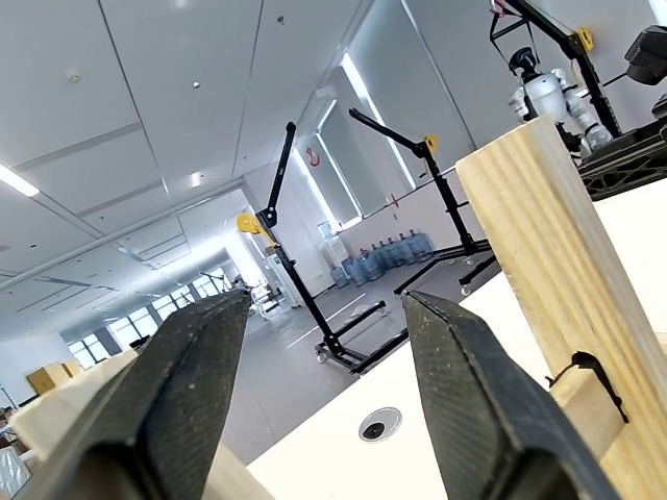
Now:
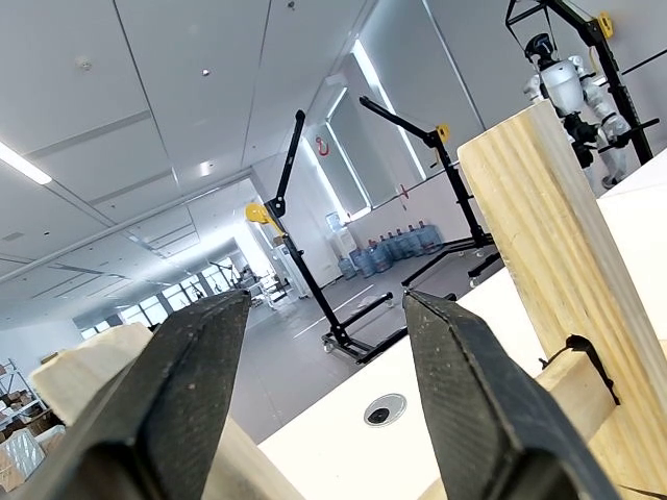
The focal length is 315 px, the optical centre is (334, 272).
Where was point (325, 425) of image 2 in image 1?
[320, 440]
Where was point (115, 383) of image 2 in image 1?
on the gripper
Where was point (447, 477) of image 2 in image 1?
on the gripper
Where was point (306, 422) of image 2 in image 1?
[301, 437]
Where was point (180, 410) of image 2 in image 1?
on the gripper
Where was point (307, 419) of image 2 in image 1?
[302, 434]
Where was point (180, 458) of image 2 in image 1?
on the gripper
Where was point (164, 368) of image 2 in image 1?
on the gripper
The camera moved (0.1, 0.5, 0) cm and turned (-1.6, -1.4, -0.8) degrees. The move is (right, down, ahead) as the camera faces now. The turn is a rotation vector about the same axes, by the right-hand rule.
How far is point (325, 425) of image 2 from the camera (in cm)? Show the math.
Same point in image 1: (320, 440)
Lens distortion: small
Without the rotation = (320, 440) rotated by (1.6, 1.4, 0.8) degrees = (326, 429)
Disparity in y = 429 - 425 = 4 px, too small to triangulate
Depth: about 42.4 cm
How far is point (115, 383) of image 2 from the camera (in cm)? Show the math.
Same point in image 1: it moves with the camera, so can't triangulate
Depth: about 5.7 cm
